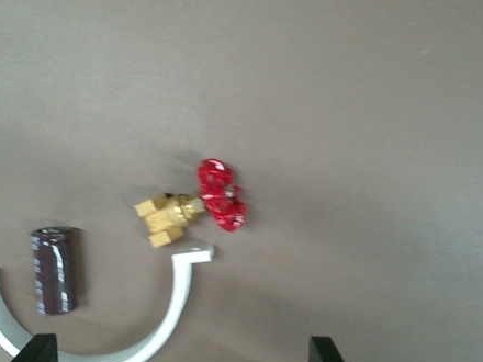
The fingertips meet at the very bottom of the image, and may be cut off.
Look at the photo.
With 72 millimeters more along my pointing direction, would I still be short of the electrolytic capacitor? Yes.
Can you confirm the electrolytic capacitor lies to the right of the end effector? No.
